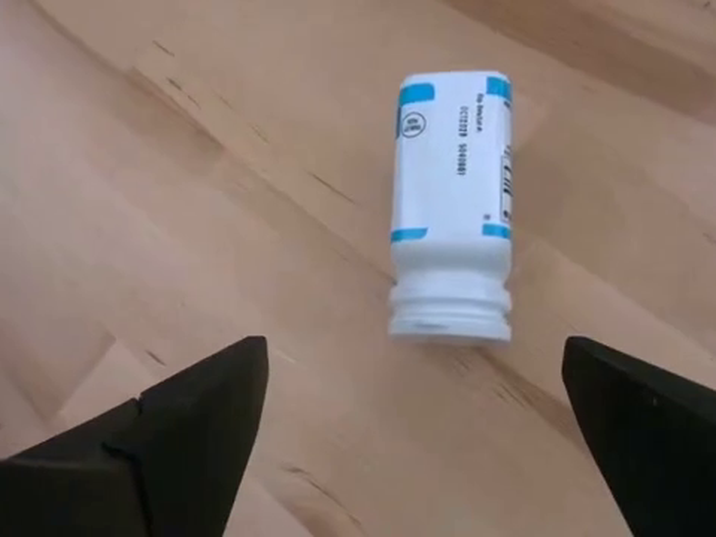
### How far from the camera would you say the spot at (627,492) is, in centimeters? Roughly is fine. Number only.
8

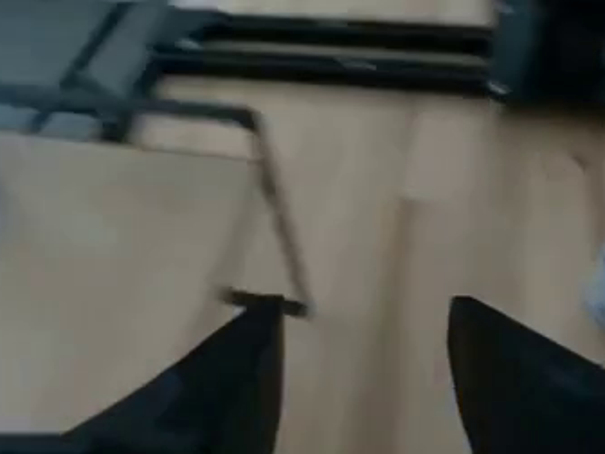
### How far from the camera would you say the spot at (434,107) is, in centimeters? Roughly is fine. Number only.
48

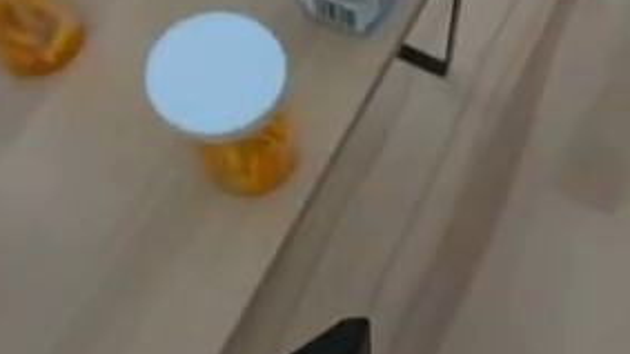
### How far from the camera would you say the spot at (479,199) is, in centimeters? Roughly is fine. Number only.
45

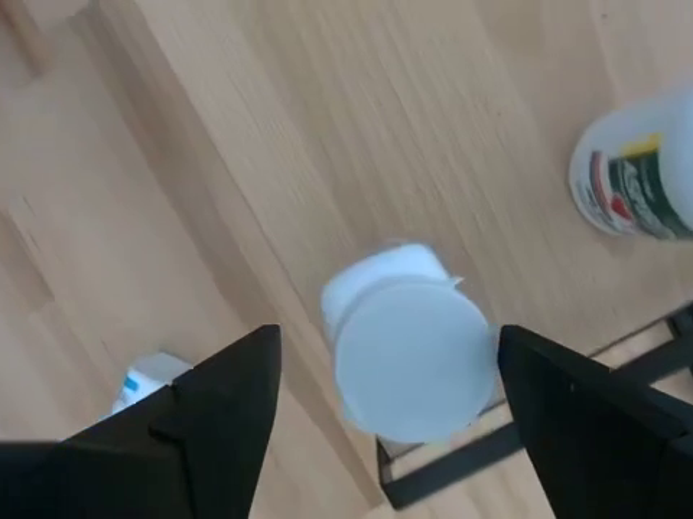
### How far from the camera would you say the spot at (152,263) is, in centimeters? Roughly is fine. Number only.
34

